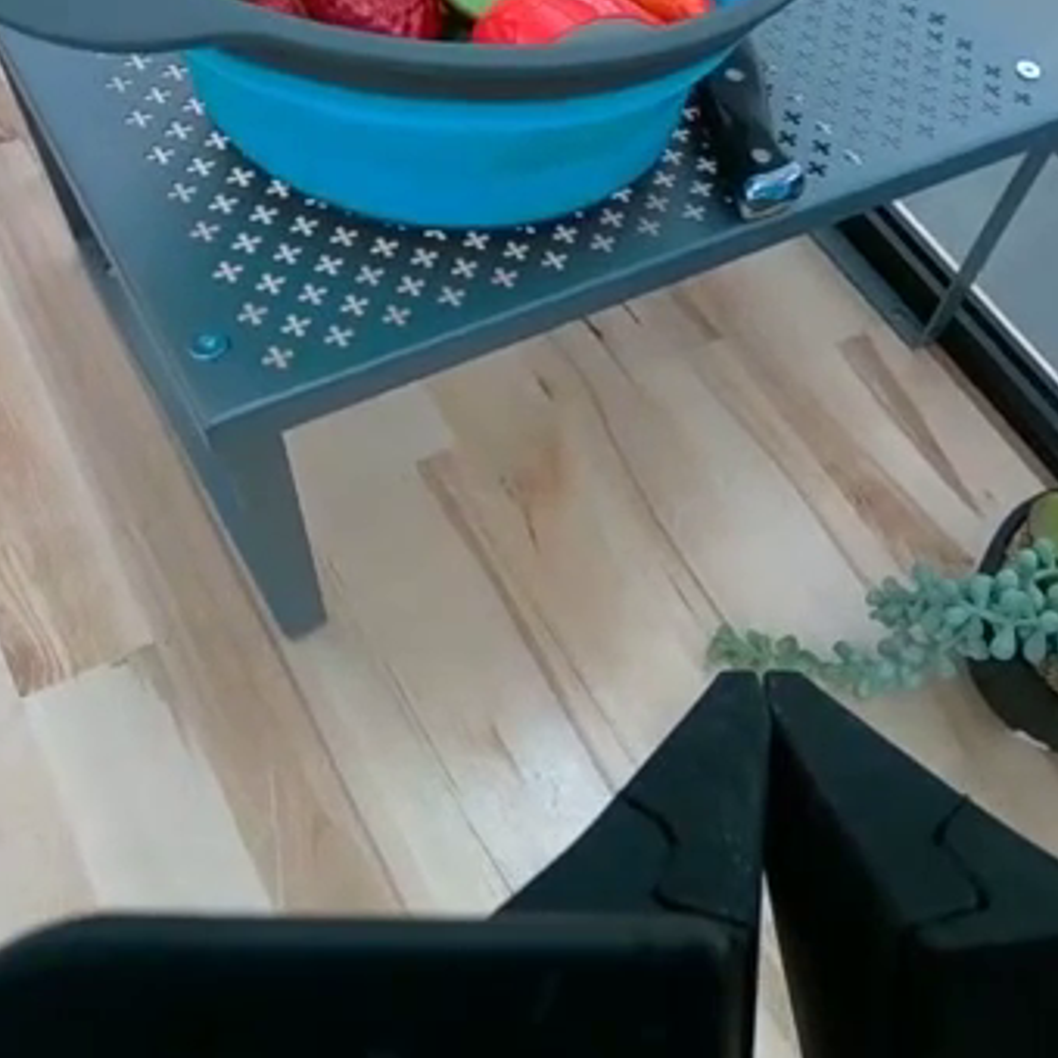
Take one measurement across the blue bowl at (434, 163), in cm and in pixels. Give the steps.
Real span ~ 11.3 cm
Opposite edges: (234, 137), (666, 140)
Span in the image = sqrt((666 - 234)**2 + (140 - 137)**2) = 432 px
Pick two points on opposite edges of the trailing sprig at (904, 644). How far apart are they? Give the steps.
Real span ~ 3.9 cm
Opposite edges: (897, 581), (910, 686)
Span in the image = sqrt((910 - 897)**2 + (686 - 581)**2) = 106 px
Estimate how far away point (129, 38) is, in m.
0.185
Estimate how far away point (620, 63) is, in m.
0.207
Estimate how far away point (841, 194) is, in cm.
32.0
